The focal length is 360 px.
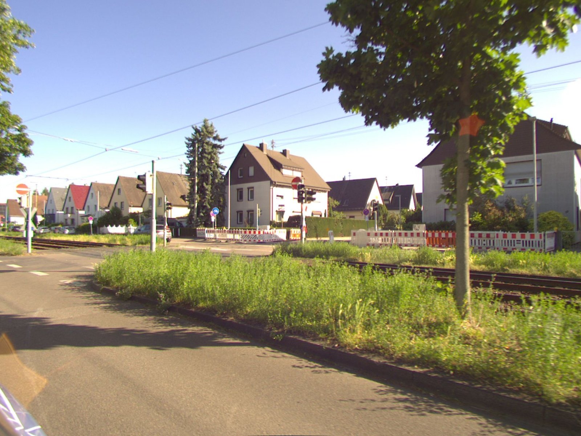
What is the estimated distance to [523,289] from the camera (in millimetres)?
8408

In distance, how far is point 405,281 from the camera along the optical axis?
10.2 meters

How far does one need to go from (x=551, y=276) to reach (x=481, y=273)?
1.72 m

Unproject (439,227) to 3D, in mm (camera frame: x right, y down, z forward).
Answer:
(10753, 667, 26172)

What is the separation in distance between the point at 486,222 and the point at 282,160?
30.1 meters

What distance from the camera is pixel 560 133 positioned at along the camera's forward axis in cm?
2753

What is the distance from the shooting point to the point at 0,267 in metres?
13.7

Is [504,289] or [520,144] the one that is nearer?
[504,289]

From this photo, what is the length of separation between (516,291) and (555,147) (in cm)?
2103

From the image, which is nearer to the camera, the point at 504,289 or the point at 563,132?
the point at 504,289

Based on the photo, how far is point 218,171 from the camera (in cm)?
4463

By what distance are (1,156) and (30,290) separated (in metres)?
20.9

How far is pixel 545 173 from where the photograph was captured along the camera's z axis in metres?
24.5

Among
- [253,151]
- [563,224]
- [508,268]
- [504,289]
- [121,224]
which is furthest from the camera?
[121,224]

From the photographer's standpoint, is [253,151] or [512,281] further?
[253,151]

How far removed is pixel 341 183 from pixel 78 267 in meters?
57.6

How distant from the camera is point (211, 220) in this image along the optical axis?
39051 millimetres

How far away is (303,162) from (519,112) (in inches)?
1942

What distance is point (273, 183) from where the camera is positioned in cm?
4174

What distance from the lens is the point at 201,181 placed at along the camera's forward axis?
143 feet

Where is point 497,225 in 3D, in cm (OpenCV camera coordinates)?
(1284, 43, 2250)

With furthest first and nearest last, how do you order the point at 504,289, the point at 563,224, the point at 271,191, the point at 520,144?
the point at 271,191
the point at 520,144
the point at 563,224
the point at 504,289

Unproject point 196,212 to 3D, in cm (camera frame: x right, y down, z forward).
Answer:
(-1107, -61, 4272)
